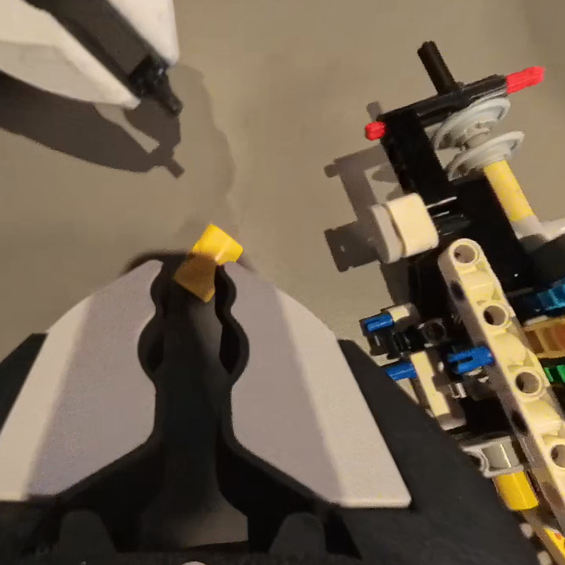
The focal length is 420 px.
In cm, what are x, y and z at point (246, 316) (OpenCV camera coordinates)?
(-1.0, 0.8, 10.2)

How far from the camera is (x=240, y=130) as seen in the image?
16.5 cm

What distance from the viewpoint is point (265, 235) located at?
0.512ft

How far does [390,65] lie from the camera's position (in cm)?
17.3

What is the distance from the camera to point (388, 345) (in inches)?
5.33

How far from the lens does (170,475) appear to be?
13.5cm

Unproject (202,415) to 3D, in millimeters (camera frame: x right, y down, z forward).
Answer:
(-29, 45, 140)

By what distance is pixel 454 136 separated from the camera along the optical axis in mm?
123

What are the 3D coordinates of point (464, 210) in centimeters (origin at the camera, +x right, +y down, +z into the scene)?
(4.3, -1.8, 12.0)

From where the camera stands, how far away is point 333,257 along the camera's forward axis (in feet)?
0.509

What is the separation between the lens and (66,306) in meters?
0.146

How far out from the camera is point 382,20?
17.7cm
